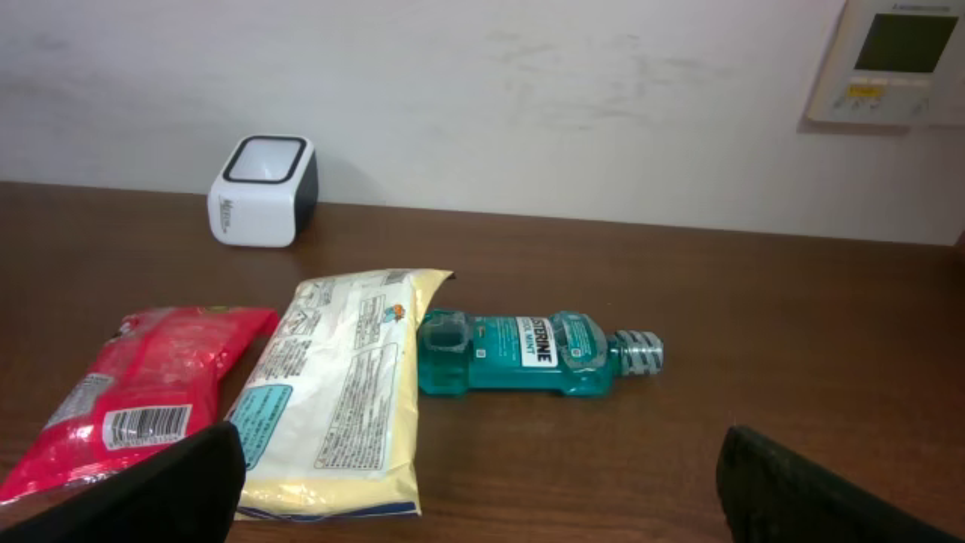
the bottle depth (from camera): 334 mm
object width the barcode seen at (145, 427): 21 mm
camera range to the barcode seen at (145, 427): 264 mm
